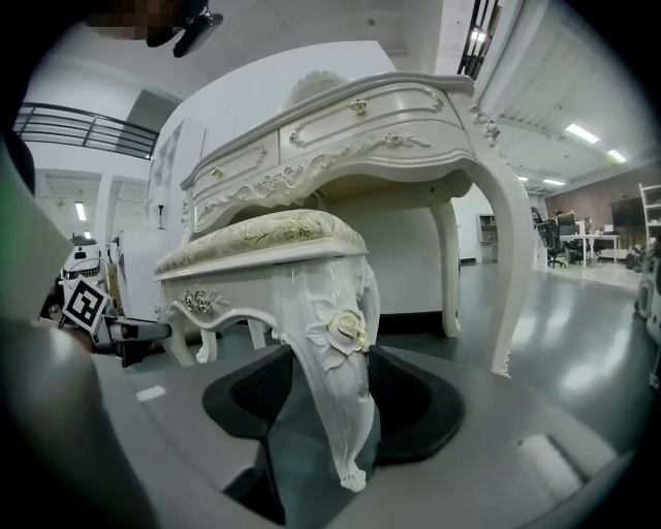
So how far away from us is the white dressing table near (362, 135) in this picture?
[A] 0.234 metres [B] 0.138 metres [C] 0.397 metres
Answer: [A] 0.234 metres
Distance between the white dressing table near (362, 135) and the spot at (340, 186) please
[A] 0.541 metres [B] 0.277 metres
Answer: [B] 0.277 metres
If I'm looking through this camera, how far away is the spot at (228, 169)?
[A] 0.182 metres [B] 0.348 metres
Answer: [B] 0.348 metres
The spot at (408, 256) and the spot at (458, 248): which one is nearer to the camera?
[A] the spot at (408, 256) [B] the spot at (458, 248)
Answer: [B] the spot at (458, 248)
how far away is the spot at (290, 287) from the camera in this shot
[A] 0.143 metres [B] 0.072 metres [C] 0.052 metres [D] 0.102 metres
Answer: [D] 0.102 metres
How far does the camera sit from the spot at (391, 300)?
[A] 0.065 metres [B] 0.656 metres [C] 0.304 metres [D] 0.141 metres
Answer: [B] 0.656 metres
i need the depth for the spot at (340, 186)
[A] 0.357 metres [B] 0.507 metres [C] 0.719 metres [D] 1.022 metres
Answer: [B] 0.507 metres
